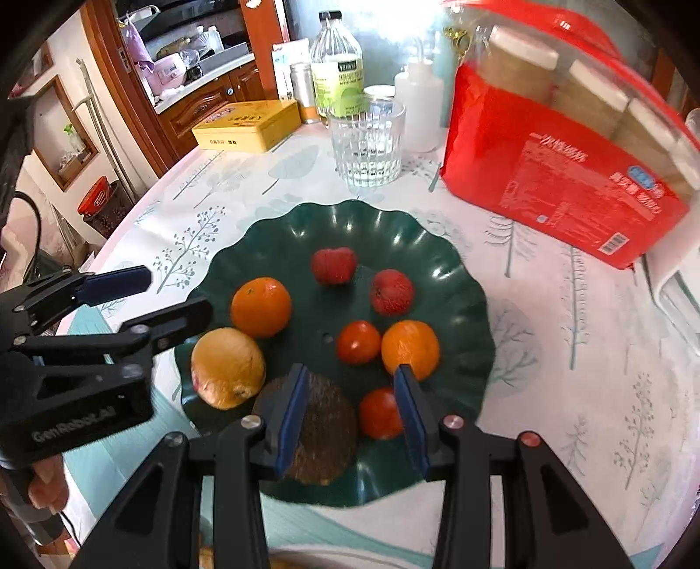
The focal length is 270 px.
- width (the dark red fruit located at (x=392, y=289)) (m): 0.031
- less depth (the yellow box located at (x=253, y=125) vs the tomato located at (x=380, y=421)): tomato
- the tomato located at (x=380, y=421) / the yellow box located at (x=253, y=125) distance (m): 0.388
